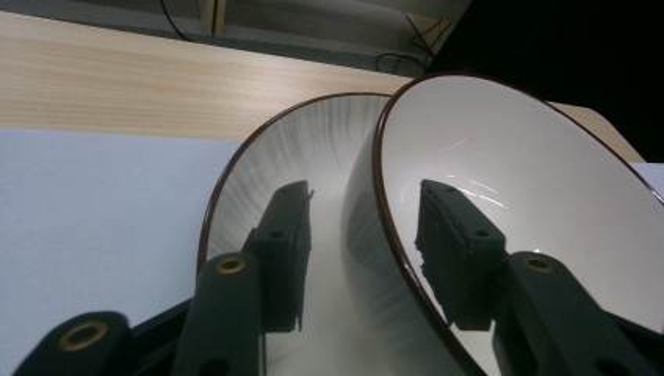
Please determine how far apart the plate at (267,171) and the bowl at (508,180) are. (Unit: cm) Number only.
9.5
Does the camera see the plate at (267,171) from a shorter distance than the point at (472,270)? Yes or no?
No
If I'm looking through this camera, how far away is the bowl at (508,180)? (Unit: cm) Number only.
13.3
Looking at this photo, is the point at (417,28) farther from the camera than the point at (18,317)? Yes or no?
Yes
